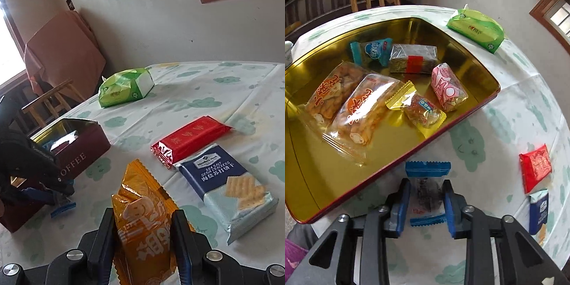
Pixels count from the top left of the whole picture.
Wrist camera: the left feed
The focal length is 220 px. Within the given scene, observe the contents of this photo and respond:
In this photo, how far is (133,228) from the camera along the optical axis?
91 mm

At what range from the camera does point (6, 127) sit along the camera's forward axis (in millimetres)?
195

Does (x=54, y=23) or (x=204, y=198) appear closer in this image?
(x=204, y=198)

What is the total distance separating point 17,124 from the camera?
2.46 metres

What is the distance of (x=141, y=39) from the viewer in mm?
1774

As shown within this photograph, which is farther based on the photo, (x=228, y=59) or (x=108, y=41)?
(x=108, y=41)

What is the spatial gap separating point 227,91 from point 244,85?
41 mm

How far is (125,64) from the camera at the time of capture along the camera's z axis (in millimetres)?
2188

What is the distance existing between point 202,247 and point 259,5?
1.26 metres

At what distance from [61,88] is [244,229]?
144.3 cm

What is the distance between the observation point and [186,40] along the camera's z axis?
4.647ft

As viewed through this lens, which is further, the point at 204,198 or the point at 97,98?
the point at 97,98

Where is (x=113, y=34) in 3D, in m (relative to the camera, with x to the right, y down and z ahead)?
(-0.297, -1.128, 2.026)

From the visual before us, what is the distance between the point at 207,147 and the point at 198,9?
4.223ft

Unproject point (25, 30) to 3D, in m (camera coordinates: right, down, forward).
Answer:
(-1.614, -1.601, 2.376)

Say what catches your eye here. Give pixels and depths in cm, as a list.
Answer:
- orange snack packet [144, 236]: 9.1 cm

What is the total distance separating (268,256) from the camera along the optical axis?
0.13m

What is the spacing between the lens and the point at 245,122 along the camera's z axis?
292 millimetres
